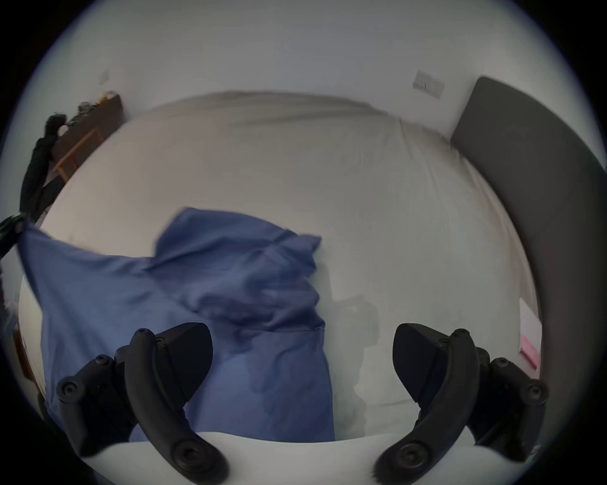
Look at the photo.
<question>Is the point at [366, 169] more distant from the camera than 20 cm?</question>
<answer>Yes</answer>
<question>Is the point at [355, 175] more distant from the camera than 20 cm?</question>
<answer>Yes</answer>
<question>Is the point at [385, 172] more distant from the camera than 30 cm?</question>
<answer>Yes</answer>
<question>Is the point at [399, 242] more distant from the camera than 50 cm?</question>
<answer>No</answer>
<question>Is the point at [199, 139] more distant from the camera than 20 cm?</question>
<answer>Yes</answer>
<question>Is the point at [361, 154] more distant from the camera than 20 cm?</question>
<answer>Yes</answer>
